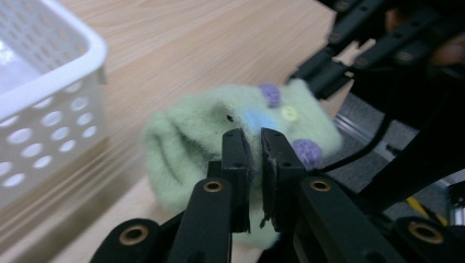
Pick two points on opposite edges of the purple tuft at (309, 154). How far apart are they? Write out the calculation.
Physical size ≈ 1.4 cm
Endpoints: (300, 139), (317, 165)
Size in pixels = √((317 − 300)² + (165 − 139)²) = 31 px
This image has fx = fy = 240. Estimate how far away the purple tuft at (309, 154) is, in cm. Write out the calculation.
Depth = focal length × physical size / size in pixels = 240 × 1.4 / 31 = 10.8 cm
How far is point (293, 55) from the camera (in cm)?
30.6
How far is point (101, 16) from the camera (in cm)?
24.7
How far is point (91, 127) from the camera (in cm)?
15.1
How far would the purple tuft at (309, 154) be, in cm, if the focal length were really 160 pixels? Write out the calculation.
Depth = focal length × physical size / size in pixels = 160 × 1.4 / 31 = 7.2 cm
